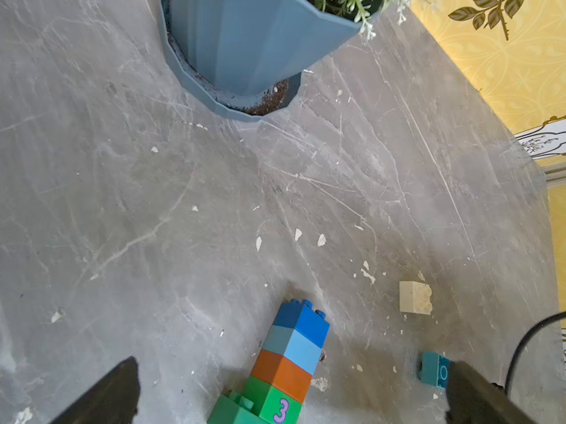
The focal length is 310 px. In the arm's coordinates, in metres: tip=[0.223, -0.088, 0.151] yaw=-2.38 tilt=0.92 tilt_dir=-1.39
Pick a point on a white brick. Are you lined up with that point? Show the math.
White brick: at (415, 297)
Where the gripper would land if lowered straight down: (160, 331)
Gap right in the picture ≈ 0.266 m
Gap up in the picture ≈ 0.017 m
Picture right, in the arm's axes = (cos(yaw), sin(yaw)) = (cos(-2.38), sin(-2.38)) = (-0.724, -0.690)
Picture up, in the arm's axes = (-sin(yaw), cos(yaw)) = (0.690, -0.724)
Move = gap right × picture right + gap up × picture up = 0.266 × (-0.724, -0.690) + 0.017 × (0.690, -0.724) = (-0.181, -0.196) m
New position = tip + move = (0.223, -0.088) + (-0.181, -0.196) = (0.042, -0.284) m
Distance to move = √((-0.181)² + (-0.196)²) = 0.267 m
Lined up (within 0.02 m)? 0.267 ≥ 0.02, so no
